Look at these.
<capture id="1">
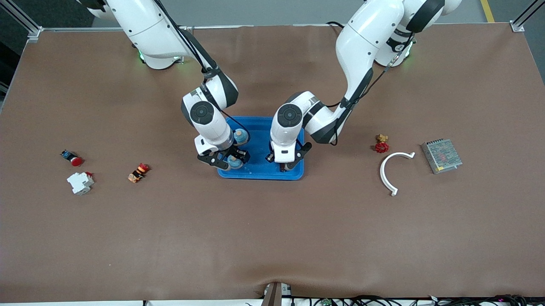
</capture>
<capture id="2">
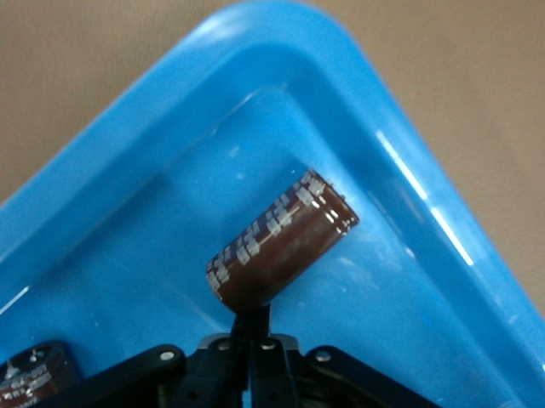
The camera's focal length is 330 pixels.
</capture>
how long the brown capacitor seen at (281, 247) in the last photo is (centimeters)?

6.0 cm

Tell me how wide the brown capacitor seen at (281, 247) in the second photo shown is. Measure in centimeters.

2.6 cm

